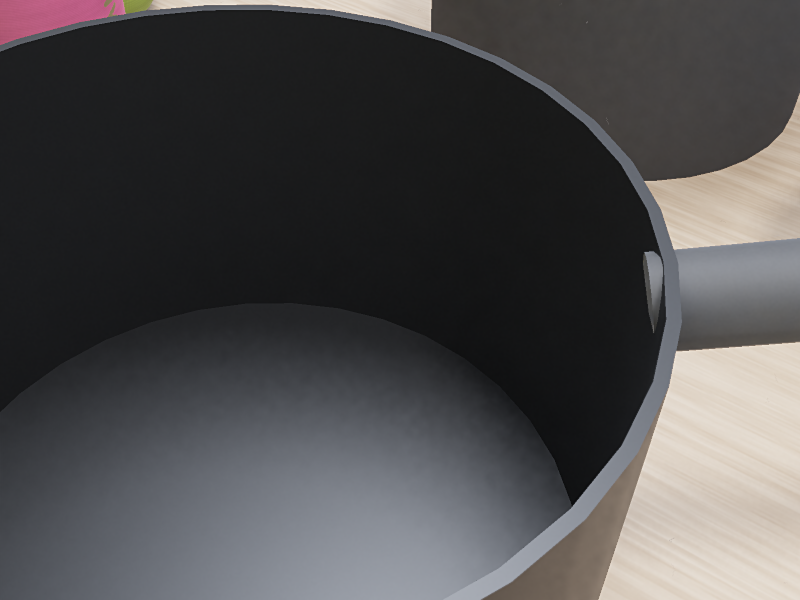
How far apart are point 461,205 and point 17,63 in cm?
12.8

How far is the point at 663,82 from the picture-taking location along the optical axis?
1.277 feet

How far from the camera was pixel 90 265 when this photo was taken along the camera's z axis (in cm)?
33.0

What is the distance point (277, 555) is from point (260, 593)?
0.041ft

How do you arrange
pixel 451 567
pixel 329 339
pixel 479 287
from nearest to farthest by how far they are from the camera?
pixel 451 567 < pixel 479 287 < pixel 329 339

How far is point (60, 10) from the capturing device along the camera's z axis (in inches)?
14.79

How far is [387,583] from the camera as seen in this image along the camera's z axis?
28.7cm

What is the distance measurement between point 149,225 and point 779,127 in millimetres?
267

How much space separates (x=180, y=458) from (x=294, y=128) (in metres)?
0.106

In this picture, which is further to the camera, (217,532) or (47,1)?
(47,1)

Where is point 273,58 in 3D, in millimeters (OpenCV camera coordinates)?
(-36, -69, 300)

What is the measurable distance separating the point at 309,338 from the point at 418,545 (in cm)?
8.8

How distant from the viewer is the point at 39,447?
31.9 cm

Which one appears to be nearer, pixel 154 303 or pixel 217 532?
pixel 217 532

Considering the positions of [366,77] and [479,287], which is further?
[479,287]

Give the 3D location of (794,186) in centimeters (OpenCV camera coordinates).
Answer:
(15.9, -4.6, 42.1)

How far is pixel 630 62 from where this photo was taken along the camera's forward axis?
384 millimetres

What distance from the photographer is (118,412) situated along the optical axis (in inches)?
12.97

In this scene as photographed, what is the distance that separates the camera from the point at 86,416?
0.328 meters

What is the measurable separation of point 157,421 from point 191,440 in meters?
0.014

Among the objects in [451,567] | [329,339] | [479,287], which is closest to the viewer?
[451,567]

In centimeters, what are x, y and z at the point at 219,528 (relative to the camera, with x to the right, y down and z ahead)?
(-5.2, 6.5, 29.9)

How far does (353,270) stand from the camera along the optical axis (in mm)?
349
